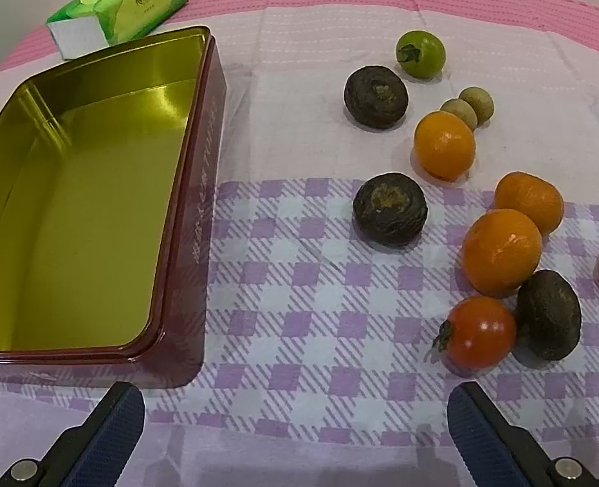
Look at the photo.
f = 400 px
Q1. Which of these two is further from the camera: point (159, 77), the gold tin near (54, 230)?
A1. Point (159, 77)

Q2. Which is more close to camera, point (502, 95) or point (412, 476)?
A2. Point (412, 476)

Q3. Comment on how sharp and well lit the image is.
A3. The scene is lit well enough to make out the objects clearly, though fine detail looks a little soft.

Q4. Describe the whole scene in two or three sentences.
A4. A shiny rectangular tin with a gold interior and a dark red outside sits on the left of a cloth-covered surface. To its right, small round fruit-like items in orange, red, green and dark brown are scattered over a purple and white checked pattern and a plain pale area. The two dark tips of a gripper show at the bottom corners, and part of a green package is visible at the top left.

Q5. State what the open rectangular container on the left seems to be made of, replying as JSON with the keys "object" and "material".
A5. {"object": "open rectangular container", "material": "metal"}

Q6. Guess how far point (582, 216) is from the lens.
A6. 19.6 cm

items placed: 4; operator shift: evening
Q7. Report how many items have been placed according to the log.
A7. 4 items

